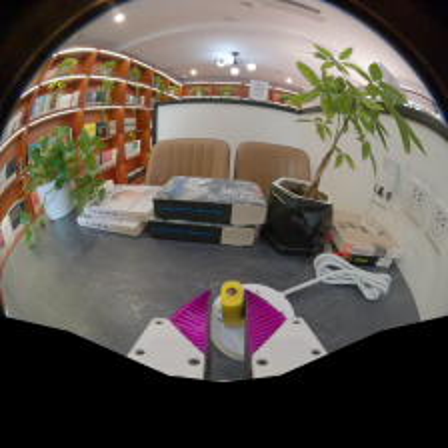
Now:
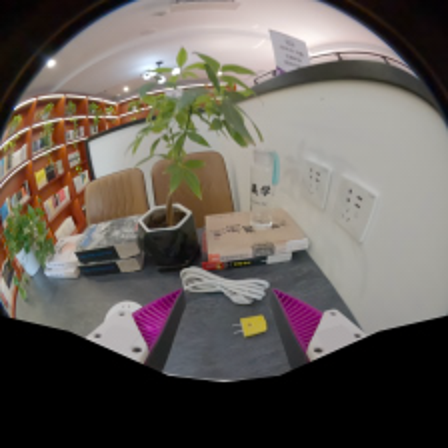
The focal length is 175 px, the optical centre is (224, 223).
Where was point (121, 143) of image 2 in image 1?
[194, 117]
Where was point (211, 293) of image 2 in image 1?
[342, 285]
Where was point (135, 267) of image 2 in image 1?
[246, 240]
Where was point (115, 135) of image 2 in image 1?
[189, 106]
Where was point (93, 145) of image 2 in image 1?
[162, 109]
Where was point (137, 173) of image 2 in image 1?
[222, 146]
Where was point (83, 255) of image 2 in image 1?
[167, 205]
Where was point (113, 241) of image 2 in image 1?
[228, 198]
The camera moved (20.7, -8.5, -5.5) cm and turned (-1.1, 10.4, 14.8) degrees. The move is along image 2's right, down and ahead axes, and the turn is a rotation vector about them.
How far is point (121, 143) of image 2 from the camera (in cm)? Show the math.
Match in image 1: (194, 117)
Lens distortion: too large to triangulate
Depth: about 111.9 cm
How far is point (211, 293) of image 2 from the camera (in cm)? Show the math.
Match in image 1: (342, 285)
Lens distortion: too large to triangulate
Depth: about 33.4 cm
